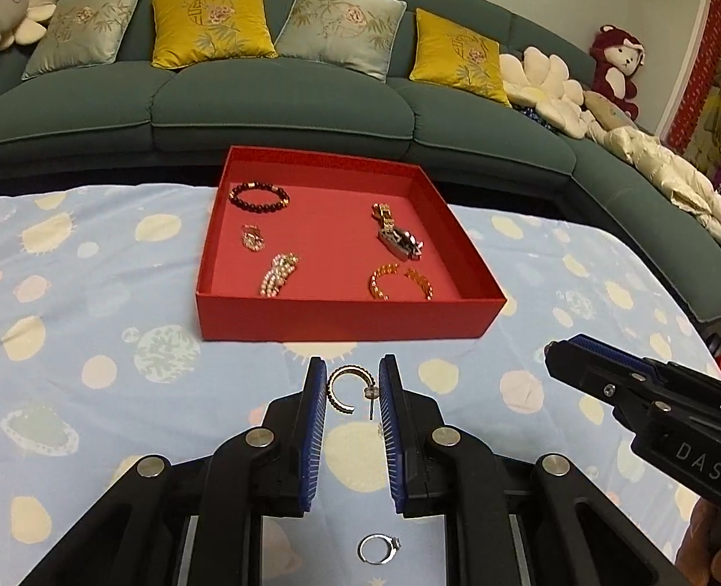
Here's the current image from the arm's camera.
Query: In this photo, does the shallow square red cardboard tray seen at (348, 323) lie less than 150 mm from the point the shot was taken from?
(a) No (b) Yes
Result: (a) No
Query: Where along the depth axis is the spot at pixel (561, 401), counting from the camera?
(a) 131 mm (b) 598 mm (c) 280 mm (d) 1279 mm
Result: (c) 280 mm
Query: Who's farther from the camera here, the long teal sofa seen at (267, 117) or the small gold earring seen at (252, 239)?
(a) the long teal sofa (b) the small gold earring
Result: (a) the long teal sofa
